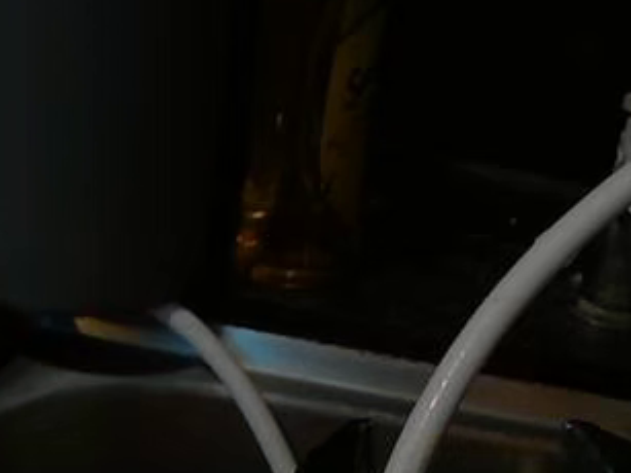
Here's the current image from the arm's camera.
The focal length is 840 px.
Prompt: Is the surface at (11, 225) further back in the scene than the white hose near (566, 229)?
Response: Yes.

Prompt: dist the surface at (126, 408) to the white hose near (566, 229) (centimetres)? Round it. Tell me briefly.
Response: Around 21 centimeters.

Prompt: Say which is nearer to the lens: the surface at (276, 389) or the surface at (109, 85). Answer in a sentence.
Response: The surface at (109, 85) is closer.

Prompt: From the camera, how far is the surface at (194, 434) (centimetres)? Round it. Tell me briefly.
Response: 36 centimeters from the camera.

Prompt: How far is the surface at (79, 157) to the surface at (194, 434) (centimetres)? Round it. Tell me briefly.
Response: approx 13 centimeters

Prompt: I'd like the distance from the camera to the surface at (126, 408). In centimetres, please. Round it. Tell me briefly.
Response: Depth: 36 centimeters.

